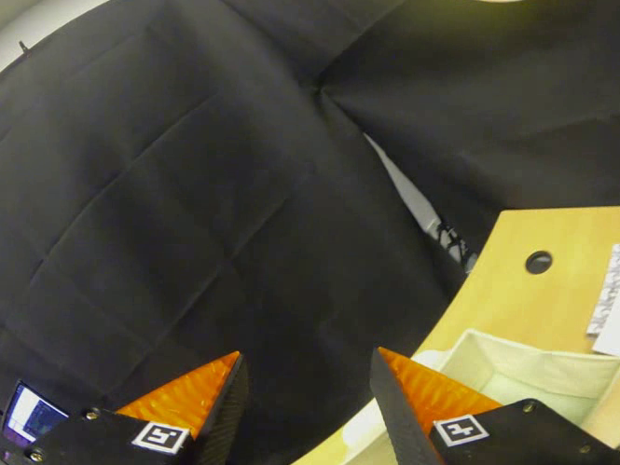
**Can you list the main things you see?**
Gripper fingers, black cloth, wooden surface, pale bin, lit screen, papers

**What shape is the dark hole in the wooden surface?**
It is round.

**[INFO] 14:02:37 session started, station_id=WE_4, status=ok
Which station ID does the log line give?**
WE_4

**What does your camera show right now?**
Two gripper fingers with orange pads and square markers reach into view in front of a large black cloth, with a light wooden surface and a pale bin at the lower right.

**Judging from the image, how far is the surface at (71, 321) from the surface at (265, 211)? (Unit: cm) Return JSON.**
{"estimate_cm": 68.6}

